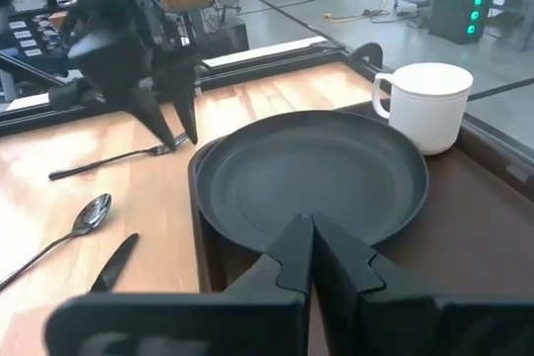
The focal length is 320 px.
the mug at (x=429, y=84) approach-axis distance ahead of gripper: 27.8cm
the mug at (x=429, y=84) in-plane end effector correction: Right by 15.5cm; up by 2.7cm
